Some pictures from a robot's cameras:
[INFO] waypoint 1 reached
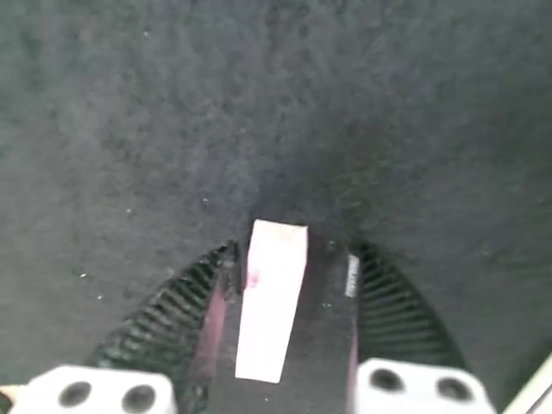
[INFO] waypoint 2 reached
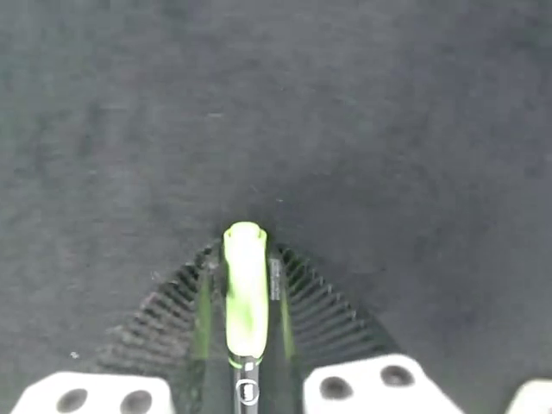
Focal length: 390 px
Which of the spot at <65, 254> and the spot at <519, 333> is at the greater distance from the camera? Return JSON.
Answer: {"answer": "spot at <519, 333>"}
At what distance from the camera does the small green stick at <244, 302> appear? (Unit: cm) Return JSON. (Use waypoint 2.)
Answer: {"answer_cm": 12.2}
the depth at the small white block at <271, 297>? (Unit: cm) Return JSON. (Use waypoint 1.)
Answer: {"answer_cm": 12.5}
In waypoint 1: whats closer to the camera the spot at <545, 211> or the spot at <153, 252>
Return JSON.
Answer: {"answer": "spot at <545, 211>"}
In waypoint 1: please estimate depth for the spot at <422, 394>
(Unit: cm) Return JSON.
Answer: {"answer_cm": 7.3}
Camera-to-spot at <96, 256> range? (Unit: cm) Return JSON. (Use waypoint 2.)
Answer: {"answer_cm": 12.1}
